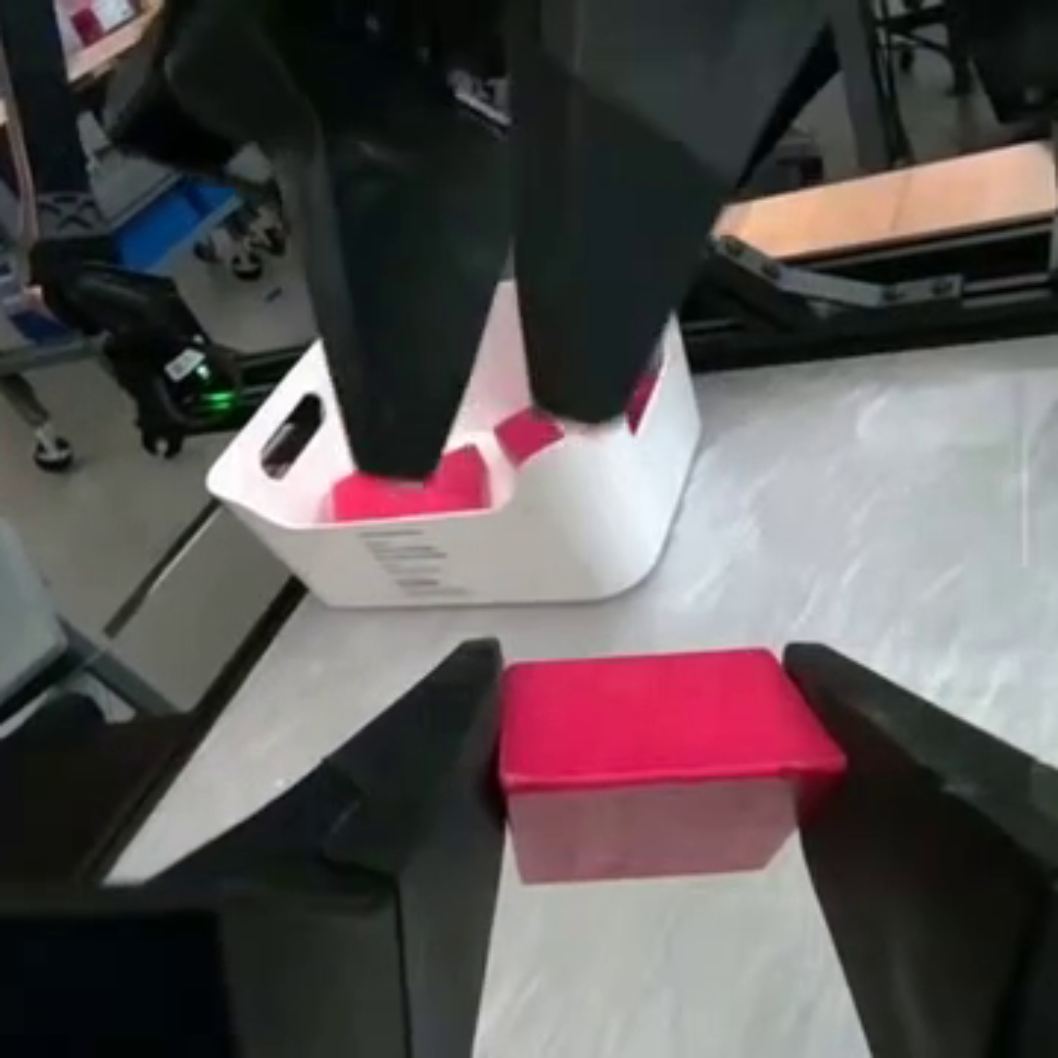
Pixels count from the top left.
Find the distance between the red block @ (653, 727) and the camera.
Roughly 0.090 m
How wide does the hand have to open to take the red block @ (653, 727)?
Roughly 0.031 m
